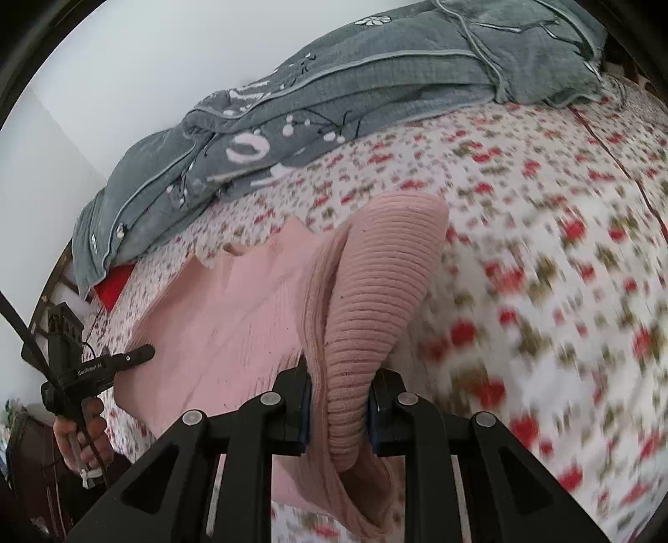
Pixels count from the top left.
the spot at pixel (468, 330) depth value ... 14.4 centimetres
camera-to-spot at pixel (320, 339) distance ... 9.4 centimetres
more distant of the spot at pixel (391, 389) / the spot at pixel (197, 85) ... the spot at pixel (197, 85)
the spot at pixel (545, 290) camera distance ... 12.8 centimetres
